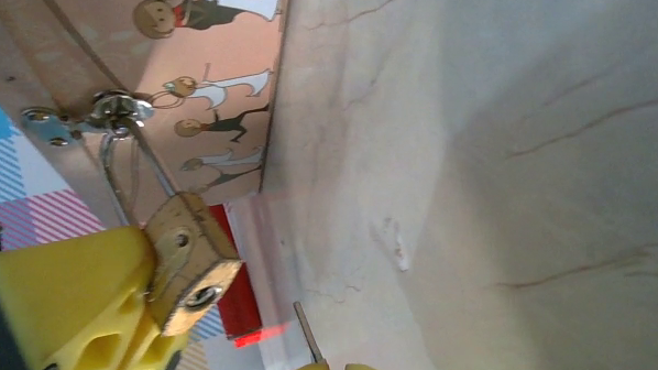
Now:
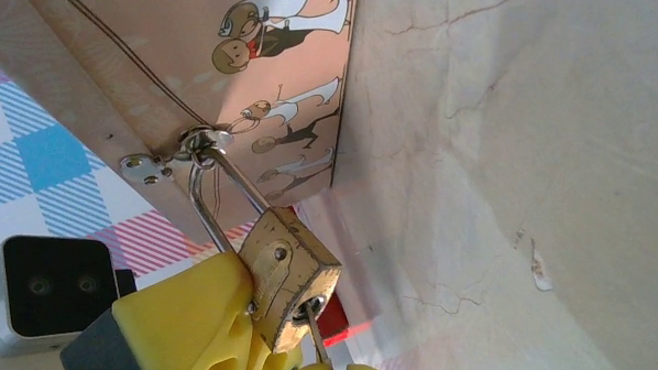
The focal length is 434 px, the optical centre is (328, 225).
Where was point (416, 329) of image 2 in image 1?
[314, 323]
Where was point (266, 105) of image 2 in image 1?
[192, 83]
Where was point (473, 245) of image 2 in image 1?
[357, 232]
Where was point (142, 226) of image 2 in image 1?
[59, 202]
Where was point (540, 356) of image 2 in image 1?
[399, 336]
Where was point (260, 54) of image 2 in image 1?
[186, 24]
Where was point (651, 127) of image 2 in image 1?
[469, 118]
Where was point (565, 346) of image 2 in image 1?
[415, 323]
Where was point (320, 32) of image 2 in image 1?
[251, 15]
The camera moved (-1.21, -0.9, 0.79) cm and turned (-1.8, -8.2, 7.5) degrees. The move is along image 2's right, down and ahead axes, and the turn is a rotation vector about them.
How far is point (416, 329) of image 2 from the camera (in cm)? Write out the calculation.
Same point in image 1: (314, 323)
Lens distortion: small
Corrected for the turn = (314, 323) rotated by (1.8, 8.2, -7.5) degrees = (388, 306)
Disparity in x = 388 - 416 = -28 px
Pixels from centre = 388 - 328 = 60 px
Depth = (focal length * move right - pixels from centre * move ahead) / disparity = (434 * (-1.21) - 60 * 0.79) / (-28) = (-525.14 - 47.4) / (-28) = -572.54 / (-28) = 20.4 cm
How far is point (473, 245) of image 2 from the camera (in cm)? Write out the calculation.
Same point in image 1: (357, 232)
Lens distortion: small
Corrected for the turn = (357, 232) rotated by (1.8, 8.2, -7.5) degrees = (420, 210)
Disparity in x = 420 - 473 = -53 px
Pixels from centre = 420 - 328 = 92 px
Depth = (focal length * move right - pixels from centre * move ahead) / disparity = (434 * (-1.21) - 92 * 0.79) / (-53) = (-525.14 - 72.68) / (-53) = -597.82 / (-53) = 11.3 cm
